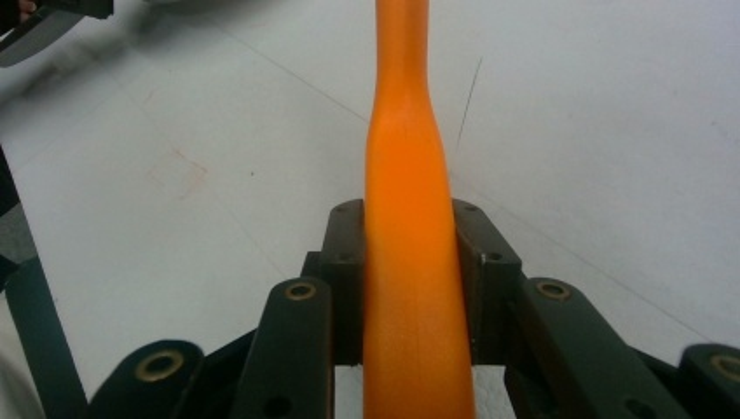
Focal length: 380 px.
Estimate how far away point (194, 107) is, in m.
0.271
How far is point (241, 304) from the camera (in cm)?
18.4
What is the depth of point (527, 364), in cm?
6.8
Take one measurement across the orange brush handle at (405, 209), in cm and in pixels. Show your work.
Physical size ≈ 2.1 cm
Edge pixels: (366, 211), (451, 208)
Size in the image = √((451 - 366)² + (211 - 208)²) = 85 px
